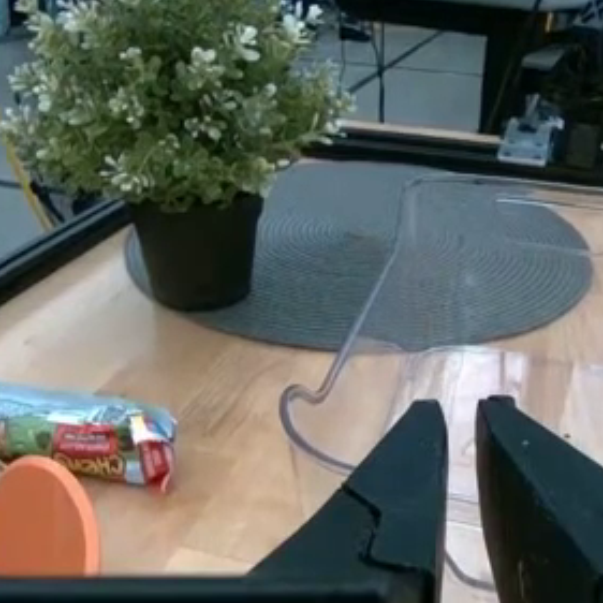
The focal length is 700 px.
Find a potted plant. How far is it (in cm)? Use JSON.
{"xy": [177, 97], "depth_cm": 36.1}
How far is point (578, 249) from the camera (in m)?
0.588
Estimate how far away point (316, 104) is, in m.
0.409
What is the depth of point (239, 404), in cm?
38.2
